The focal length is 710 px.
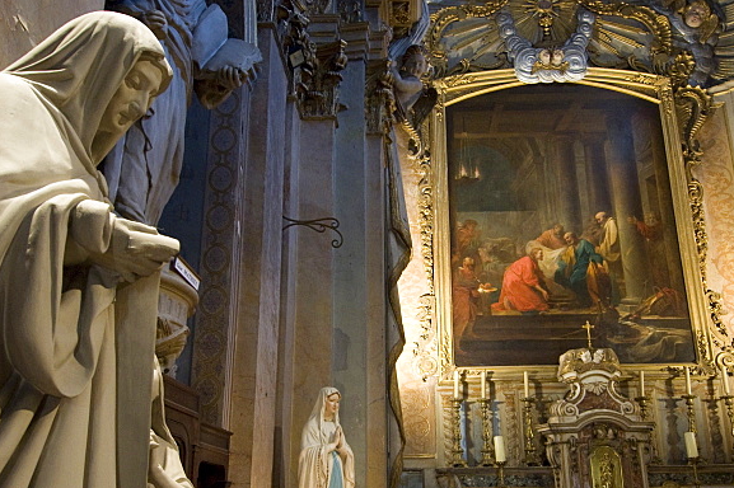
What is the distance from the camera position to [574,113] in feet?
40.6

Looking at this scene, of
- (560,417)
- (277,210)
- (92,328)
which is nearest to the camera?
(92,328)

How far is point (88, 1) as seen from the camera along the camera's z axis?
2.53 metres

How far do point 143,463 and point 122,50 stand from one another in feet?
2.79

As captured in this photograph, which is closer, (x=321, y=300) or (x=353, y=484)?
(x=353, y=484)

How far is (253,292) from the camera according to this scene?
5078 millimetres

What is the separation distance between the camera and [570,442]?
9.00 meters

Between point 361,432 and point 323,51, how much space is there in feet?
12.7

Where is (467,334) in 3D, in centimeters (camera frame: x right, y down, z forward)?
(156, 141, 1072)

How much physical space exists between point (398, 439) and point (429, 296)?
13.7 feet

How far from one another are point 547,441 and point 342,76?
548 cm

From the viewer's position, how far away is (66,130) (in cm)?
150

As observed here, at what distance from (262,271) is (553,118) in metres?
8.51

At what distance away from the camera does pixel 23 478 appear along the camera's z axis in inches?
45.6

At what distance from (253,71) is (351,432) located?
3.21 m

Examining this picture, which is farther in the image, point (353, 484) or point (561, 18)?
point (561, 18)

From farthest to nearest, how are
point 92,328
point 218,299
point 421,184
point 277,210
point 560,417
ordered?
1. point 421,184
2. point 560,417
3. point 277,210
4. point 218,299
5. point 92,328

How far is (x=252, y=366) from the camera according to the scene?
489cm

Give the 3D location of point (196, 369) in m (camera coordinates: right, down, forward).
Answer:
(-1.13, 0.84, 4.70)

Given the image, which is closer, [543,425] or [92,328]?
[92,328]

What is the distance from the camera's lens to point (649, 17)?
12457 mm

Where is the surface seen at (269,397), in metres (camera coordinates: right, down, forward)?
(-0.73, 1.15, 5.24)

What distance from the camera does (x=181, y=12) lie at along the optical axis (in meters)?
3.73
